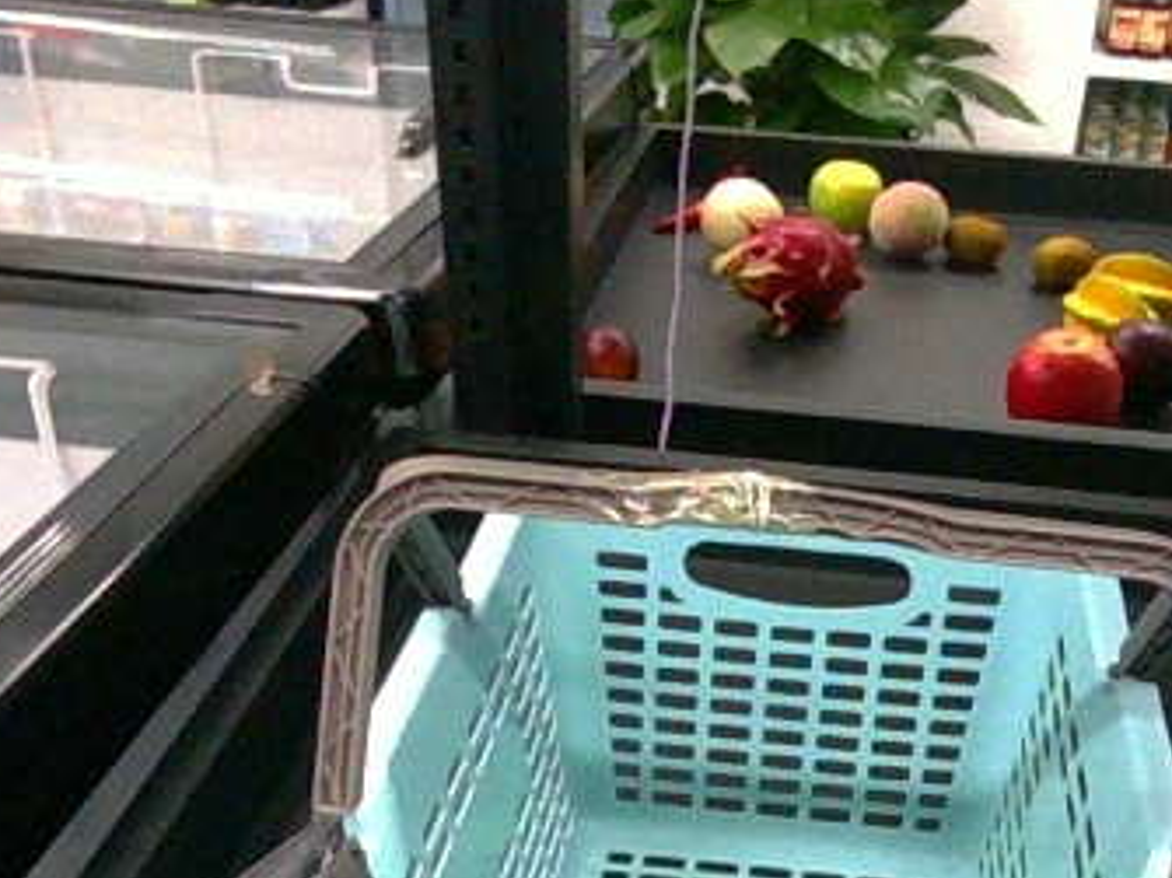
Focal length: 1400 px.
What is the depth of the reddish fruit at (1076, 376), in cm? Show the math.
Physical size: about 9.4 cm
Edges: (1009, 376), (1121, 376)
Size in the image = 1121 - 1009 = 112 px
Distance from the camera = focal length * physical size / size in the image = 1400 * 9.4 / 112 = 117.5 cm
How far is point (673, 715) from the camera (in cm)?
72.9
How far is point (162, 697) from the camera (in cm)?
70.2
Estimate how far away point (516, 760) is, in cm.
64.1
